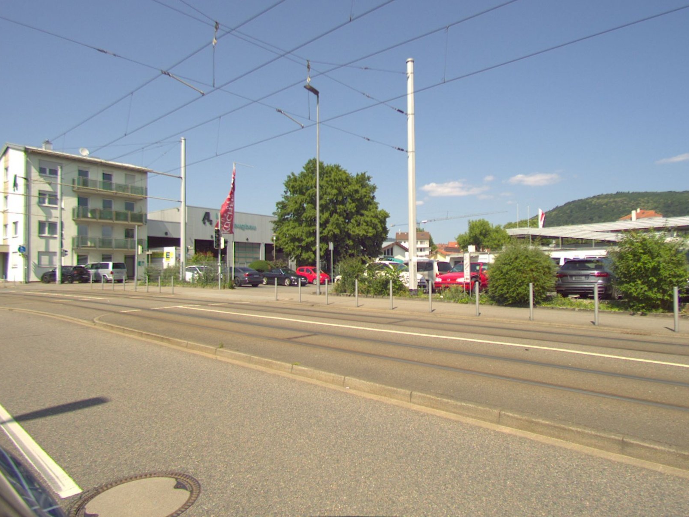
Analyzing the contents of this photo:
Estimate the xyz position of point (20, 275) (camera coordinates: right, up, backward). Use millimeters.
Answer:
(-29131, -1519, -39619)

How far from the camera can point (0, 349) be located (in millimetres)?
8241

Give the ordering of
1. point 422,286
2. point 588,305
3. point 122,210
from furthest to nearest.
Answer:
point 122,210
point 422,286
point 588,305

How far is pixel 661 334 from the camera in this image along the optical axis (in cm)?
847

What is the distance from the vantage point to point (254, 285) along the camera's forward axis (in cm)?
3134

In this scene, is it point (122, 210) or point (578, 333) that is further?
point (122, 210)

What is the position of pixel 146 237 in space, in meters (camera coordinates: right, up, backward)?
(-21.73, 2.27, -47.92)

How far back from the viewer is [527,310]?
1245cm

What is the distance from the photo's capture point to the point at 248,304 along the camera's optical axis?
17.1 metres

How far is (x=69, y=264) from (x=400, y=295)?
38147mm

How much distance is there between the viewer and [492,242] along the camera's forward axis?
70.9m

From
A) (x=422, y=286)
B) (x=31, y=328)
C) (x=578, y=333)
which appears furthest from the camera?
(x=422, y=286)

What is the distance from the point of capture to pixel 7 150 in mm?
43249

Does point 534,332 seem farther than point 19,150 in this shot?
No

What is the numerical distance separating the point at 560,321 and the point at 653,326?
1842mm

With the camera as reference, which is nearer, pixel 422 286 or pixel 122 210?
pixel 422 286

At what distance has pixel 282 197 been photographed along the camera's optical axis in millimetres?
47364

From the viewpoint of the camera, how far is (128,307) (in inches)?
619

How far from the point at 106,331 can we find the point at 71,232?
126 feet

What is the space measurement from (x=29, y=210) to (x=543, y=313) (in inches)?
1754

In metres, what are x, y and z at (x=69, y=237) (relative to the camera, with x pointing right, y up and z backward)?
(-26.46, 1.98, -42.20)

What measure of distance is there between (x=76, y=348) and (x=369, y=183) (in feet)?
134

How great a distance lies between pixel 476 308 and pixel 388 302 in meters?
3.54
